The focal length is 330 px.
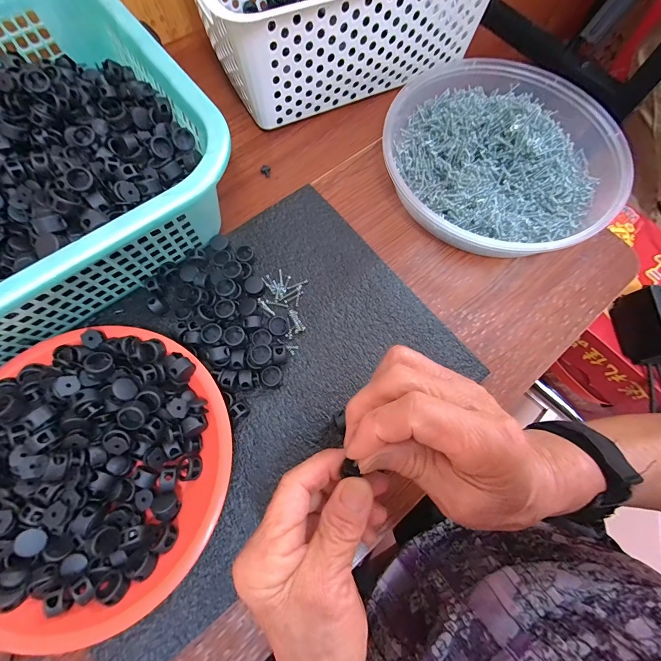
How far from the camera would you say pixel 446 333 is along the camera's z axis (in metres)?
0.287

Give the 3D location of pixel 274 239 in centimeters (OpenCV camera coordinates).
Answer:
(-5.3, -8.7, 31.3)

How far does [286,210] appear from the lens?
324 mm

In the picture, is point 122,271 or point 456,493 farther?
point 122,271

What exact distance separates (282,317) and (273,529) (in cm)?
16.6

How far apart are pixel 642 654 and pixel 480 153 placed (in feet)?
1.270

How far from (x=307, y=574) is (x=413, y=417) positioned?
0.092 meters

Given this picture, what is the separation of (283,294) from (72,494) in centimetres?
20.1

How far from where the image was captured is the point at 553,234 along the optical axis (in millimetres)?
317

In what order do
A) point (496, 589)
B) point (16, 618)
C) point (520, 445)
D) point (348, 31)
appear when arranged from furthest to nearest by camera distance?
point (348, 31)
point (496, 589)
point (16, 618)
point (520, 445)

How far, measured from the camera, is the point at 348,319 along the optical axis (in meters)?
0.290

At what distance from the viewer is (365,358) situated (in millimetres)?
279

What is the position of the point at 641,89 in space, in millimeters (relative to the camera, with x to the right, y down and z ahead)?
(384, -297, 405)

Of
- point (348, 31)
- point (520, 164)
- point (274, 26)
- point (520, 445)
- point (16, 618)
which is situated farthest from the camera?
point (520, 164)

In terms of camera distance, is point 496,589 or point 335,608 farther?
point 496,589

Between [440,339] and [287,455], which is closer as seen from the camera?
[287,455]

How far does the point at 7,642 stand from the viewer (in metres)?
0.192

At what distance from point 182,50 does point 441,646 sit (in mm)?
659

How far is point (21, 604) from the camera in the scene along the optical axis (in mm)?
205

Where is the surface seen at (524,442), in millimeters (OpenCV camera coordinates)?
(88, 51, 149)

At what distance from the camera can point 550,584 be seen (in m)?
0.243

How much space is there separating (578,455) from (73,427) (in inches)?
12.70

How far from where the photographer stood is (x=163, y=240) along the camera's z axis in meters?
0.256
